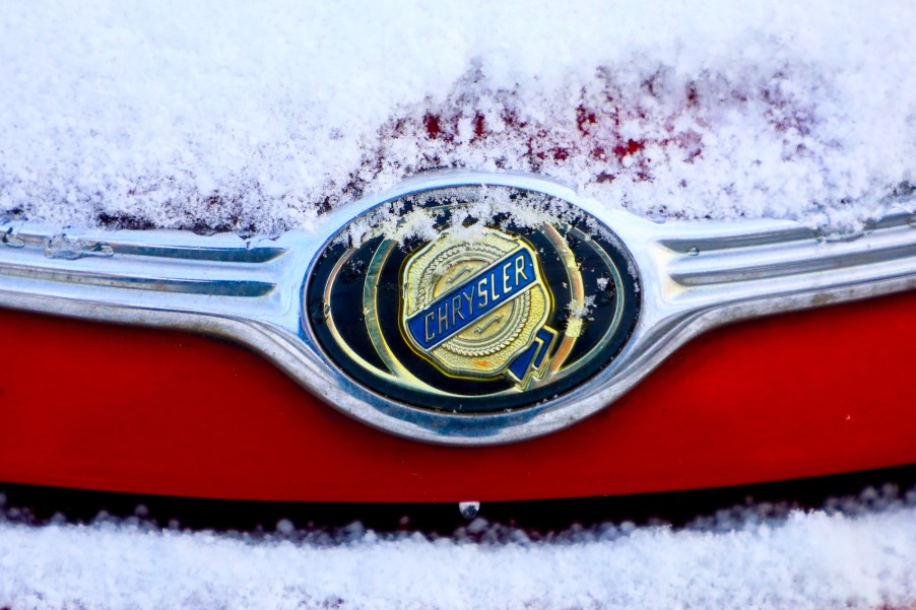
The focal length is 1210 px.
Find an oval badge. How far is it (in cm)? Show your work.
Position in the image: (472, 298)
Edge pixels: (308, 305), (637, 292)
Span in pixels = sqrt((637 - 308)**2 + (305 - 292)**2) = 329 px
True span ~ 7.5 cm
Depth = focal length * true span / span in pixels = 1210 * 7.5 / 329 = 27.6 cm
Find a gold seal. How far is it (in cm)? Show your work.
Position in the image: (473, 302)
Edge pixels: (408, 341), (537, 264)
Span in pixels = sqrt((537 - 408)**2 + (341 - 264)**2) = 150 px
True span ~ 3.4 cm
Depth = focal length * true span / span in pixels = 1210 * 3.4 / 150 = 27.4 cm
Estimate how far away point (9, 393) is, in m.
0.284
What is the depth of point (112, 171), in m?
0.274
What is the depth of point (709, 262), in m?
0.280
